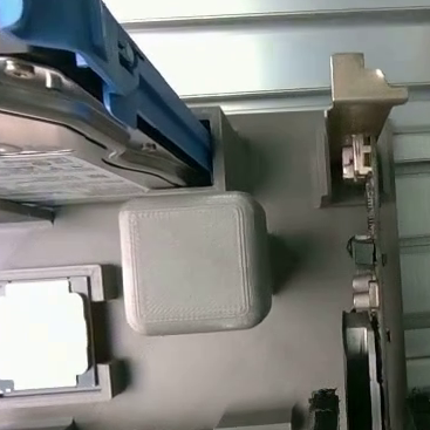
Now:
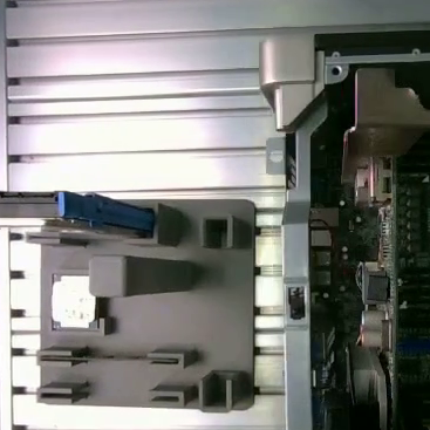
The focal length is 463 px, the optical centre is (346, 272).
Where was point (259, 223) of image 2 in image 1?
[401, 153]
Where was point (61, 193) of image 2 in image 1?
out of view
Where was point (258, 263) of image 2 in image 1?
[405, 229]
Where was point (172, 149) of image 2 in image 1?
[218, 17]
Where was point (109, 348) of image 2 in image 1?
[124, 421]
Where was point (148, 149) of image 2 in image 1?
[167, 18]
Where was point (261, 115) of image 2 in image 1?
out of view
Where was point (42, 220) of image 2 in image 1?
out of view
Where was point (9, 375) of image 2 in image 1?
out of view
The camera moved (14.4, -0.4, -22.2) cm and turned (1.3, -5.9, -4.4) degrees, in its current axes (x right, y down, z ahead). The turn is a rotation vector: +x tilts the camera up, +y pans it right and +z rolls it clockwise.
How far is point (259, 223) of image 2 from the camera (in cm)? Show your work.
In image 1: (401, 153)
Lens distortion: small
Without the rotation = (401, 153) rotated by (-1.3, 5.9, 4.4) degrees = (458, 168)
Parallax in x = 458 − 259 = 199 px
Pixels from centre = 458 − 346 = 112 px
Depth = (focal length × move right − pixels from centre × move ahead) ÷ parallax = (463 × 14.4 − 112 × (-22.2)) ÷ 199 = (6667.2 − (-2486.4)) ÷ 199 = 9153.6 ÷ 199 = 46.0 cm
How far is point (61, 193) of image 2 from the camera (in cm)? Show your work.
In image 1: out of view, so can't triangulate
Depth by eye ≈ 29.9 cm
